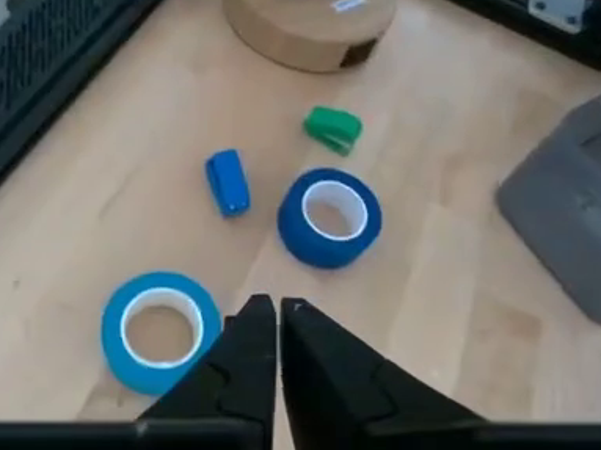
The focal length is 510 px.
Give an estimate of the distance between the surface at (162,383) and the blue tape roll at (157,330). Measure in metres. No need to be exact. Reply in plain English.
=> Straight-line distance, the surface at (162,383) to the blue tape roll at (157,330): 0.04 m.
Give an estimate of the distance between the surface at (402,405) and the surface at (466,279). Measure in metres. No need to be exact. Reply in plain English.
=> Straight-line distance, the surface at (402,405) to the surface at (466,279): 0.31 m.
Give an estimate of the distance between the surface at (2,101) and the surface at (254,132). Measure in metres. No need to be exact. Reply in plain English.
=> Straight-line distance, the surface at (2,101) to the surface at (254,132): 0.17 m.
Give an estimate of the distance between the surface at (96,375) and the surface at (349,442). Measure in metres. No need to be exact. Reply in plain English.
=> Straight-line distance, the surface at (96,375) to the surface at (349,442): 0.23 m.
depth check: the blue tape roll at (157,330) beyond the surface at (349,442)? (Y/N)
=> Y.
